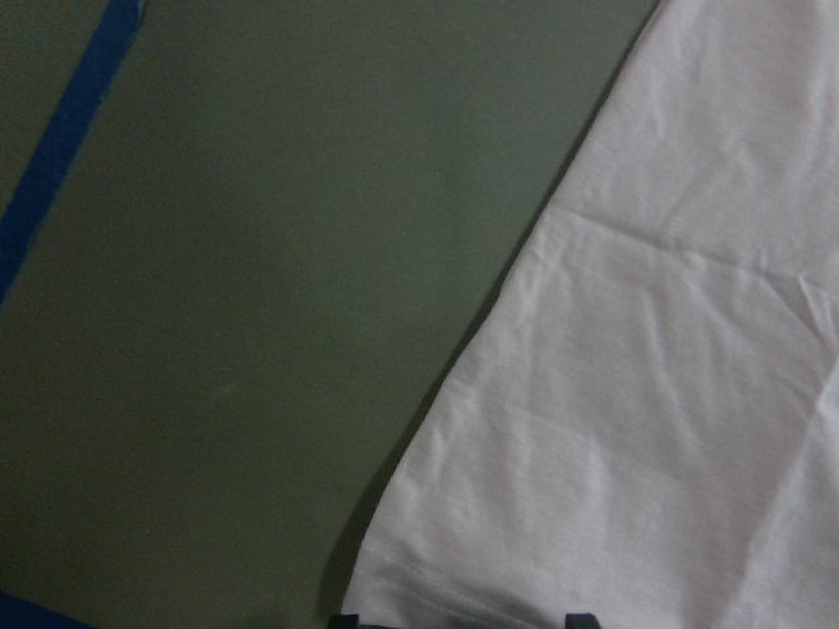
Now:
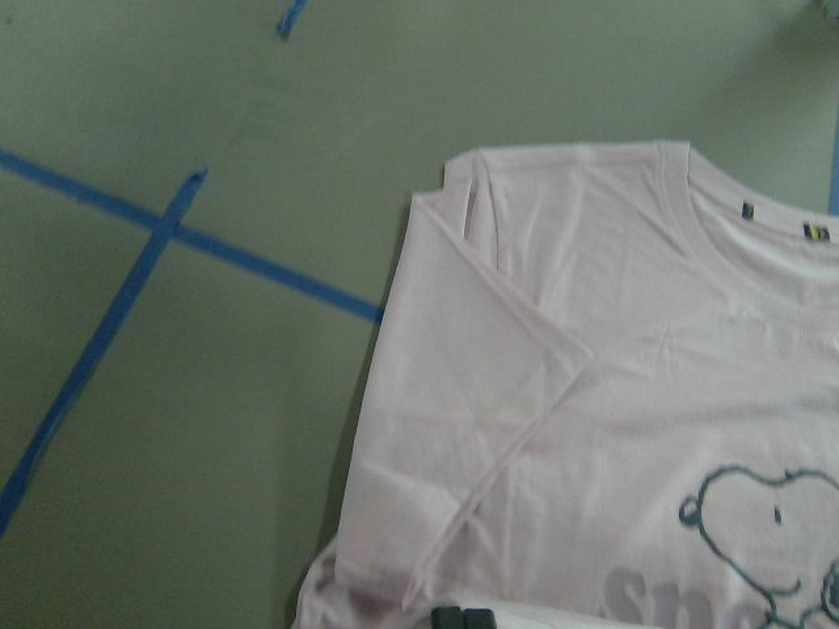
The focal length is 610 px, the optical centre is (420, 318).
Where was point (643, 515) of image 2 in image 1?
out of view
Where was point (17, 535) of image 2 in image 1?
out of view
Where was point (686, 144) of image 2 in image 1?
out of view
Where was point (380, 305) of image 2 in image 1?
out of view
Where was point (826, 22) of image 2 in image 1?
out of view
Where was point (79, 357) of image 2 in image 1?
out of view
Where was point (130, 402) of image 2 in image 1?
out of view
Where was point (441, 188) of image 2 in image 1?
out of view
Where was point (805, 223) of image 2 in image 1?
out of view
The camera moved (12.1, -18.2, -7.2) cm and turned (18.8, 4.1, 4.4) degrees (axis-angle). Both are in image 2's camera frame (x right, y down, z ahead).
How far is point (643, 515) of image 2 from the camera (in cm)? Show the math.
In image 1: out of view, so can't triangulate
Estimated depth ≈ 32.9 cm
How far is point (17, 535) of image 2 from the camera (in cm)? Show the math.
In image 1: out of view, so can't triangulate
Estimated depth ≈ 28.1 cm
